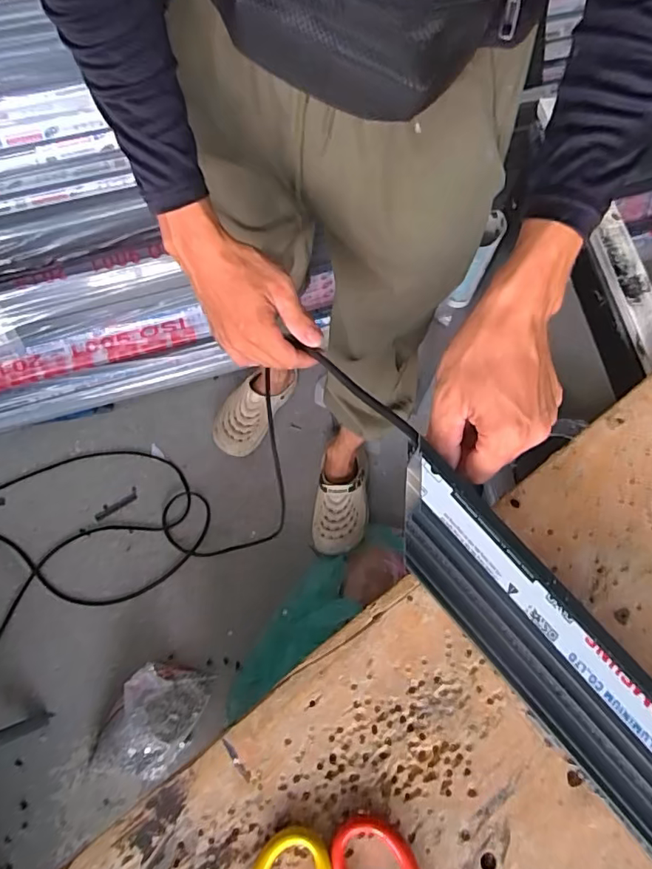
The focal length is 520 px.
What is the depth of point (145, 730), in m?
0.936
